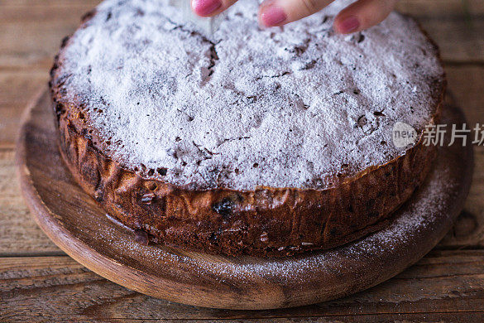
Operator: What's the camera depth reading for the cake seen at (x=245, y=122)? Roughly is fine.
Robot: 47cm
